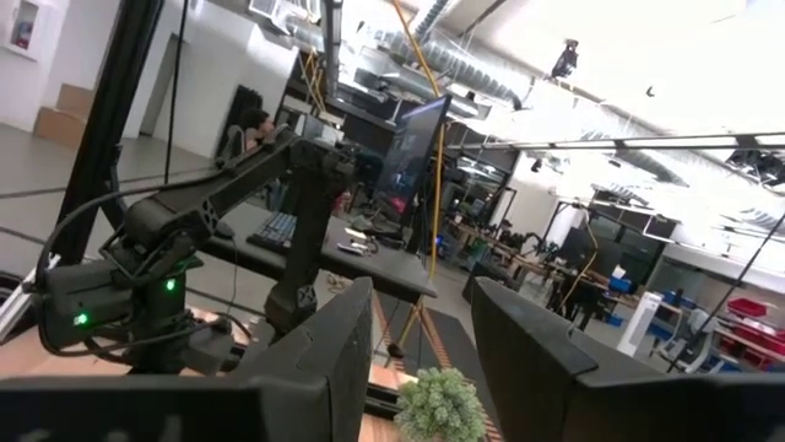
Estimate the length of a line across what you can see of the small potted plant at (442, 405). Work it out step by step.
Real size ≈ 12.9 cm
Opposite edges: (399, 405), (480, 405)
Size in the image = 480 - 399 = 81 px
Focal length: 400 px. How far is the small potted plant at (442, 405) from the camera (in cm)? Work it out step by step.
Depth = focal length · real size / size in the image = 400 · 12.9 / 81 = 63.7 cm
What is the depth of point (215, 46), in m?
5.40
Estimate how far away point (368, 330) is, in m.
0.09
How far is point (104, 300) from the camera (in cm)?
38.6
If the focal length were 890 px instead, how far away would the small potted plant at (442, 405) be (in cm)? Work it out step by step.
Depth = focal length · real size / size in the image = 890 · 12.9 / 81 = 141.7 cm
